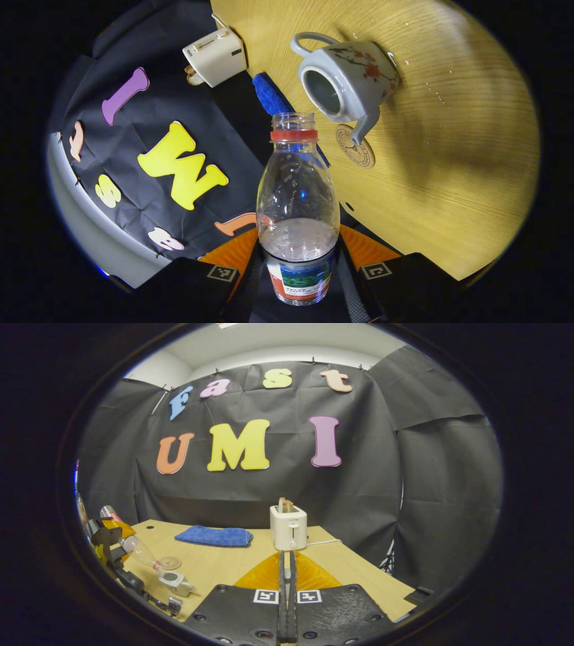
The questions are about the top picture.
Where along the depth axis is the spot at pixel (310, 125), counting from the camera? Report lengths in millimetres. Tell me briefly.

It's 92 mm away.

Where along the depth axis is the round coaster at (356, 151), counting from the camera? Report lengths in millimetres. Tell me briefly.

It's 333 mm away.

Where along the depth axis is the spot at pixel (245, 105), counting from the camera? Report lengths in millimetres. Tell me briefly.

It's 543 mm away.

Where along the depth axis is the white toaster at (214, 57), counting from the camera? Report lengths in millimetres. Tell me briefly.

It's 404 mm away.

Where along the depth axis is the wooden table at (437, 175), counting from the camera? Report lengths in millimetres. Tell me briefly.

It's 158 mm away.

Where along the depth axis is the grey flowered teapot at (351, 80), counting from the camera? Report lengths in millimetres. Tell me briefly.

It's 106 mm away.

